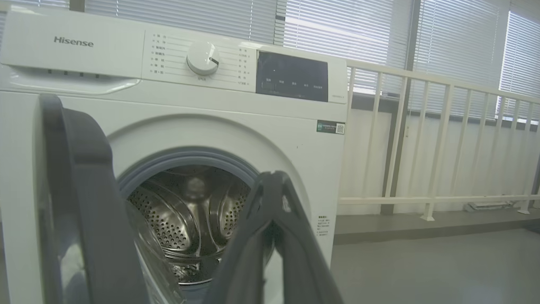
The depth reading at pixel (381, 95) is 1.44 m.
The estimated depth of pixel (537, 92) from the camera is 1.84 m.
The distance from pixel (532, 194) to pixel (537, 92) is 0.79 m.
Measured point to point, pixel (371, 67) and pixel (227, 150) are 1.13 m apart.
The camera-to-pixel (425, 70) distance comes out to 1.54 m.
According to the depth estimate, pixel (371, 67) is 1.33 m from the camera.
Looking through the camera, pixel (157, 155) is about 0.45 m away.
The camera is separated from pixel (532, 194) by 1.95 m.
